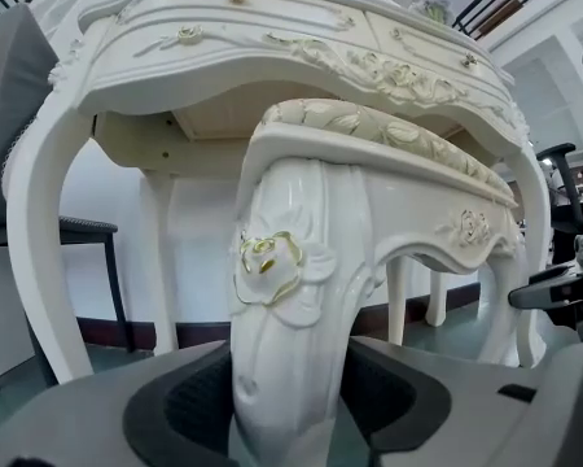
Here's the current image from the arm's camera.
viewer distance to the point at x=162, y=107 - 16.9 cm
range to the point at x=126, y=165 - 32.7 cm
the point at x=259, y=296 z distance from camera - 6.2 cm
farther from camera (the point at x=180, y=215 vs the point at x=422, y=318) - the point at x=422, y=318
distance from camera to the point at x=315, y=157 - 7.1 cm
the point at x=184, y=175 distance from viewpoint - 46.3 cm
